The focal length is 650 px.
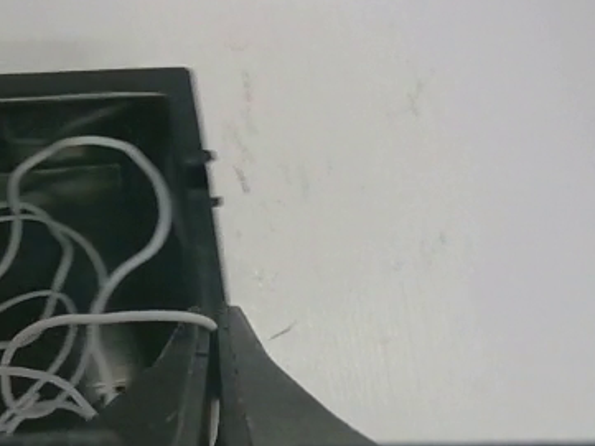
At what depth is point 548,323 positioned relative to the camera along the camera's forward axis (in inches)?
14.04

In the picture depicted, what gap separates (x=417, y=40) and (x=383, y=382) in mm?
175

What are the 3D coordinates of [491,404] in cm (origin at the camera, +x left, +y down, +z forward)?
(-9.6, 9.1, 33.1)

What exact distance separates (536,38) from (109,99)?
0.28m

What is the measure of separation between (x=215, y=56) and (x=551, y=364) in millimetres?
236

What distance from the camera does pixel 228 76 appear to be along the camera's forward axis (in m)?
0.29

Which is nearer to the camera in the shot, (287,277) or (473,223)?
(287,277)

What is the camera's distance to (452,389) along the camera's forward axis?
32.1 centimetres

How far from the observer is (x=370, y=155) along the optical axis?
31.8 cm

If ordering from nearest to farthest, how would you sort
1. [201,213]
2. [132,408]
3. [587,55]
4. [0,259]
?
[132,408] < [201,213] < [0,259] < [587,55]

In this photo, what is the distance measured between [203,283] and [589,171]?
0.28 metres

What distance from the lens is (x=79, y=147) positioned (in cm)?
21.6

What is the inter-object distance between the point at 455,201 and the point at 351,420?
123mm

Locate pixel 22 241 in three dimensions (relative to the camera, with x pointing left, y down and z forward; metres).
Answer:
(0.104, 0.007, 0.232)

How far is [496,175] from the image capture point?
1.162 feet

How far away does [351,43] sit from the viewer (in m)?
0.33

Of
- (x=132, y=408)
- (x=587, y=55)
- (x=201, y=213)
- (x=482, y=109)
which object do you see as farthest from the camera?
(x=587, y=55)

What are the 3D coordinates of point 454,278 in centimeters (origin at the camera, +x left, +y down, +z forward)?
(-7.7, 2.8, 33.0)

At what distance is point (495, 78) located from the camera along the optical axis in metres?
0.36

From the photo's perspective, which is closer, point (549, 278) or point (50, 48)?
point (50, 48)

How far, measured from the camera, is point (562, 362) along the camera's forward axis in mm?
357

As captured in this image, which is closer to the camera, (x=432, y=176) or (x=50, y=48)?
(x=50, y=48)

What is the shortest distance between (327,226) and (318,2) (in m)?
0.11
